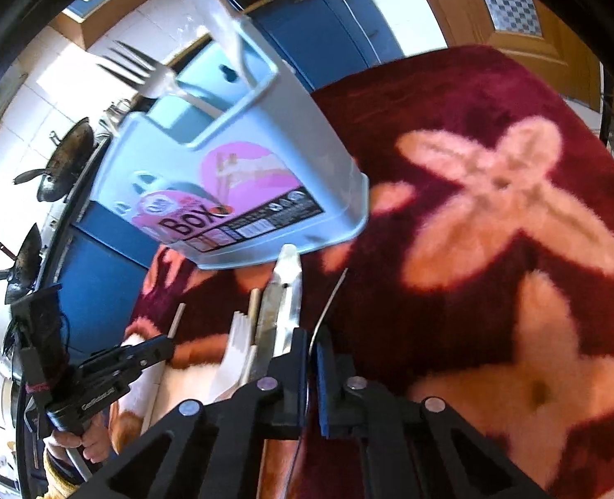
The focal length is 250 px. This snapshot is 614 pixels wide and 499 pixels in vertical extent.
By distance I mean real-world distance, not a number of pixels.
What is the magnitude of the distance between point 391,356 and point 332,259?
0.074m

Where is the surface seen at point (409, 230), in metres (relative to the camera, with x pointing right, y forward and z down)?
(0.059, 0.137, -0.012)

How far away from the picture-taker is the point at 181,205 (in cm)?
14.4

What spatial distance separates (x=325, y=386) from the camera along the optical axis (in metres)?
0.077

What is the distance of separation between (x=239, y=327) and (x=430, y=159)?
0.561ft

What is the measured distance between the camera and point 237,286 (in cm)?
19.5

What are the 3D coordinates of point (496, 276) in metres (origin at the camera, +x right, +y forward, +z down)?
(0.088, 0.093, 0.010)

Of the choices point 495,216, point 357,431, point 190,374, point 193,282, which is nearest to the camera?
point 357,431

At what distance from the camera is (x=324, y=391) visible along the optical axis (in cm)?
7.5

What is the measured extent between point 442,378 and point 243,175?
0.133 m

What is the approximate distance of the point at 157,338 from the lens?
19.8 centimetres

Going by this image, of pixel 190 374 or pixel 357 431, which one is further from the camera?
pixel 190 374

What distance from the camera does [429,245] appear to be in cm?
12.4

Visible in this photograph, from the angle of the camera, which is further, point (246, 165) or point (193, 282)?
point (193, 282)

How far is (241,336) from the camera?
0.484 feet

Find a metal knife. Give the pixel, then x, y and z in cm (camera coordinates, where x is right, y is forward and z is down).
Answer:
(285,297), at (-1.3, 14.6, 2.8)

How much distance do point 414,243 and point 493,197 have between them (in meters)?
0.057

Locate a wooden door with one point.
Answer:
[514,18]

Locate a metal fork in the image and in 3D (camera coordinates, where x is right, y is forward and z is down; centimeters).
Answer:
(327,305), at (1.1, 13.7, 3.1)

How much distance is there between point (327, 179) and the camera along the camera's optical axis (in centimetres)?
13.2
